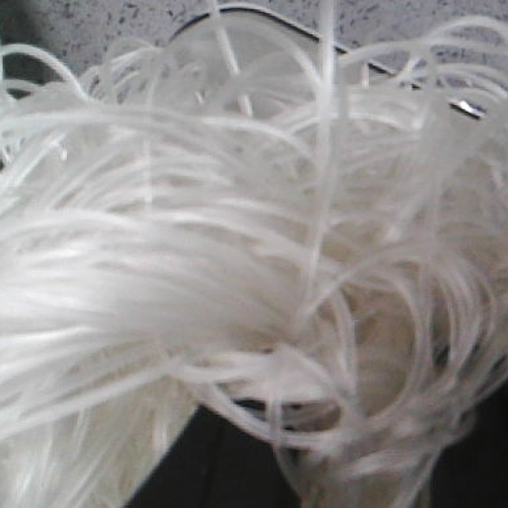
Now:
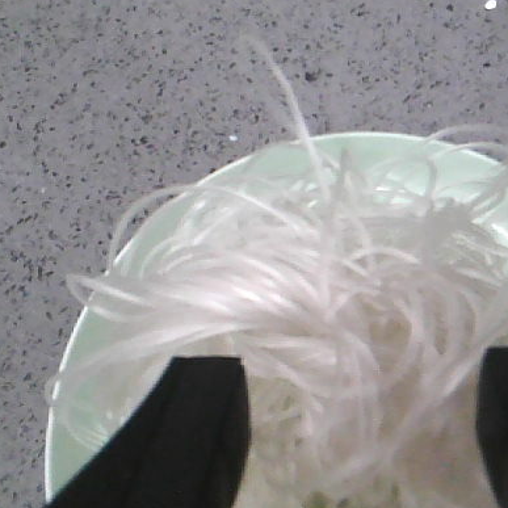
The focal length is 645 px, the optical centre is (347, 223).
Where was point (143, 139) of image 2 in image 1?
out of view
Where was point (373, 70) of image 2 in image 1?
out of view
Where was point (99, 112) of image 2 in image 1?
out of view
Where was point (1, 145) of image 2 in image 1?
out of view
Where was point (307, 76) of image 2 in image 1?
out of view
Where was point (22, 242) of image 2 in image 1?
out of view
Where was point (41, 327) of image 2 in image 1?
out of view
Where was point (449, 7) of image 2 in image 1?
out of view
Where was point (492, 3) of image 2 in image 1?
out of view
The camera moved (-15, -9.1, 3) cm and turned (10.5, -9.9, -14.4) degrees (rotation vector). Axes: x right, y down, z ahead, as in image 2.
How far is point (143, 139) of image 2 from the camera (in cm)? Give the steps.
Same point in image 1: out of view, so can't triangulate
Estimated depth ≈ 25.2 cm
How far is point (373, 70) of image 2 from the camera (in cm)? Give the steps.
Same point in image 1: out of view, so can't triangulate
Estimated depth ≈ 25.9 cm
